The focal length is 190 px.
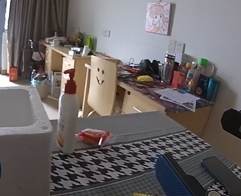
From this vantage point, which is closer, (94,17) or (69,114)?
(69,114)

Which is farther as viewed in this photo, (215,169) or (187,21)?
(187,21)

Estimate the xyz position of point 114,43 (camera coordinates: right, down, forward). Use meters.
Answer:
(-0.052, -0.653, 2.214)

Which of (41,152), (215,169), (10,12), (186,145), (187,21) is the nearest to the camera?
(41,152)

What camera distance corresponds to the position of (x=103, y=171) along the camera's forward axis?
0.39 meters

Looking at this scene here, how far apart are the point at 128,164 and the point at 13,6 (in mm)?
3630

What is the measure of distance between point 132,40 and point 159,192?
1.77 m

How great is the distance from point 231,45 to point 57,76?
2.18m

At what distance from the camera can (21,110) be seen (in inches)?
12.74

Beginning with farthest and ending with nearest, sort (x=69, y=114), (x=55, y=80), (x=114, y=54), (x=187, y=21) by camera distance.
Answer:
(x=55, y=80), (x=114, y=54), (x=187, y=21), (x=69, y=114)

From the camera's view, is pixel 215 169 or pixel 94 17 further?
pixel 94 17

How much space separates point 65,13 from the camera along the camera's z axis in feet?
11.25

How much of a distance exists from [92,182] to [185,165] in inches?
10.49

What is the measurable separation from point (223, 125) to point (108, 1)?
2468 millimetres

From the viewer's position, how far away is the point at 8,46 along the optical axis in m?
3.00

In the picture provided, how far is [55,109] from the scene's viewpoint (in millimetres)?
2277

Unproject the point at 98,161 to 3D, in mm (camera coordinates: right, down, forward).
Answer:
(-48, 148, 422)

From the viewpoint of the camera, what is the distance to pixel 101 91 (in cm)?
134.1

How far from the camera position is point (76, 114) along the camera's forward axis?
1.307 feet

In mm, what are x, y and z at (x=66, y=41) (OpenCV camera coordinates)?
(-843, -927, 2858)

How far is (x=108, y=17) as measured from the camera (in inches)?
89.93

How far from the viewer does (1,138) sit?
18.0cm

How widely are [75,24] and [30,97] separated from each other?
3.25m
